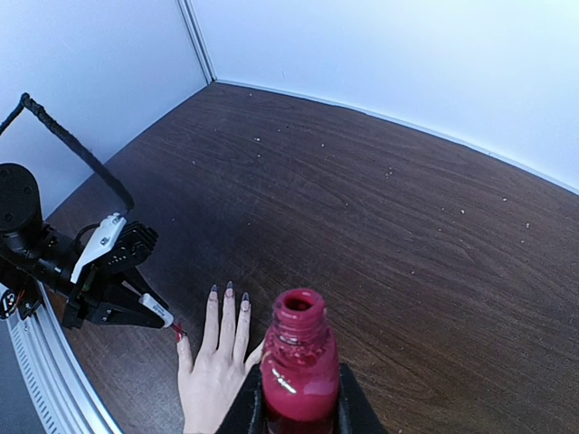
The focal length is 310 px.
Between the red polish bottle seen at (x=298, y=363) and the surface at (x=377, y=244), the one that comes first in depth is the red polish bottle seen at (x=298, y=363).
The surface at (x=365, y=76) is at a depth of 578 millimetres.
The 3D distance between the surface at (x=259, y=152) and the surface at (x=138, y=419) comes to 497 millimetres.
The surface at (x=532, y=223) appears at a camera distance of 379 millimetres.
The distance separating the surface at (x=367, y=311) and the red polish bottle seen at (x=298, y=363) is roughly 313 millimetres.
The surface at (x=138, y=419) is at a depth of 299 millimetres.
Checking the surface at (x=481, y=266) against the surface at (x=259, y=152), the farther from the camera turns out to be the surface at (x=259, y=152).
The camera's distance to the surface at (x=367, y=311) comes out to 355 millimetres.
